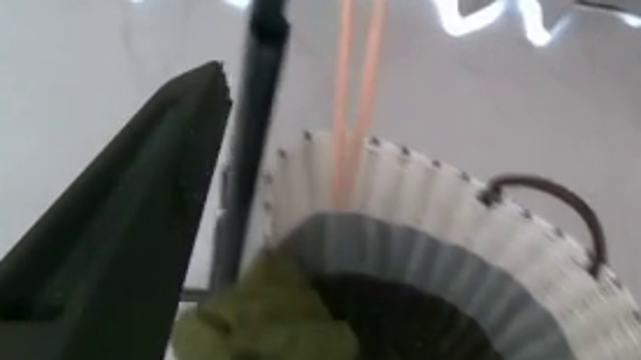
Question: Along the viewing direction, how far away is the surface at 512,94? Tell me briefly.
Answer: Roughly 1.43 meters from the viewpoint.

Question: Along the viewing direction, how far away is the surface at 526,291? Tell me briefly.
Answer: Roughly 0.87 meters from the viewpoint.

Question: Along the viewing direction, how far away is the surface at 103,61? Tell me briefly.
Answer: Roughly 1.31 meters from the viewpoint.

